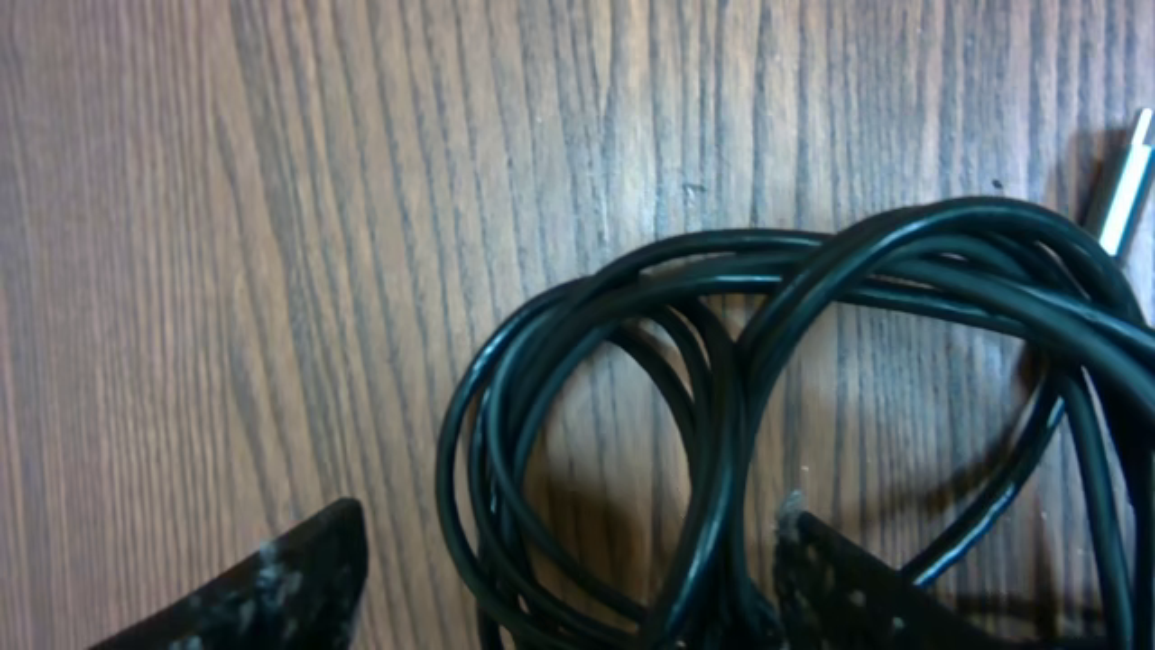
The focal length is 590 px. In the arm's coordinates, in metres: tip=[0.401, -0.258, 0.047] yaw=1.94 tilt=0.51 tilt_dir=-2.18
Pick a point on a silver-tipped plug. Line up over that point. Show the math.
Silver-tipped plug: pixel (1128, 172)
Where the gripper would land: (638, 456)
Error right in the image ~ 0.095 m
Error up in the image ~ 0.064 m
Image right, in the arm's axes = (cos(yaw), sin(yaw)) = (cos(1.94), sin(1.94)) = (-0.361, 0.933)
Image up, in the arm's axes = (-sin(yaw), cos(yaw)) = (-0.933, -0.361)
Move = error right * image right + error up * image up = 0.095 * (-0.361, 0.933) + 0.064 * (-0.933, -0.361) = (-0.094, 0.066) m
Goal = tip + move = (0.401, -0.258) + (-0.094, 0.066) = (0.307, -0.192) m
Distance to move = sqrt((-0.094)**2 + 0.066**2) = 0.115 m
Lined up to begin with (within 0.02 m)? 0.115 >= 0.02, so no
